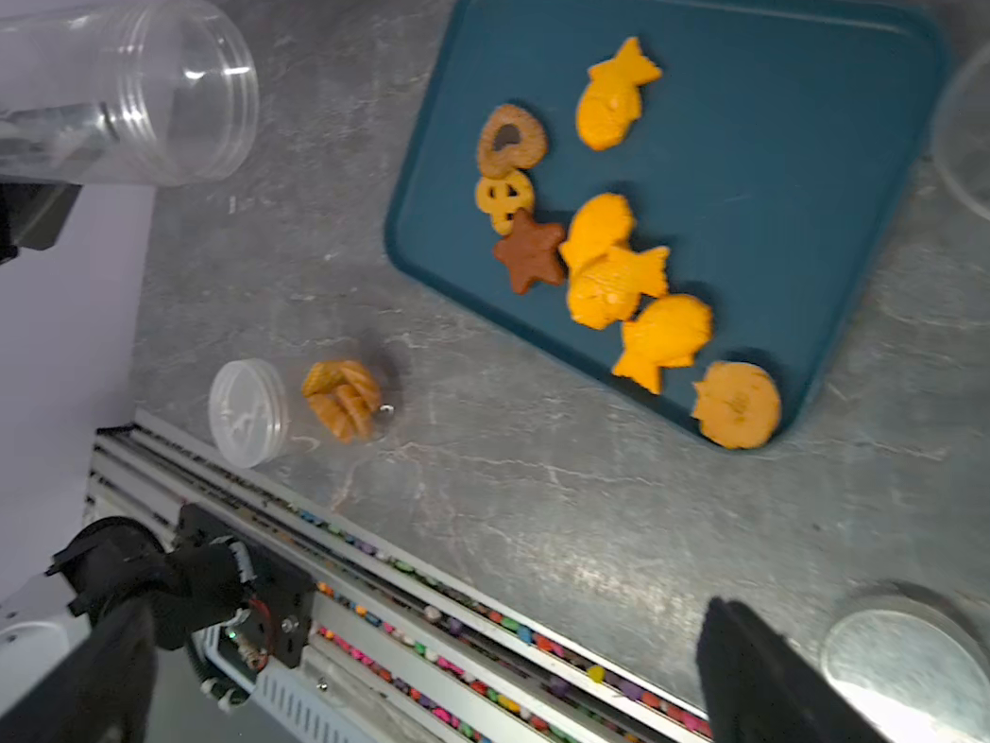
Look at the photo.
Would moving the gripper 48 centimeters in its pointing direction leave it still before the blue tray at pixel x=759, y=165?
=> No
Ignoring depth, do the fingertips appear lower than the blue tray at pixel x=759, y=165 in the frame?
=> Yes
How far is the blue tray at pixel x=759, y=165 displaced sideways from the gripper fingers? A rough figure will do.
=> 18 centimeters right
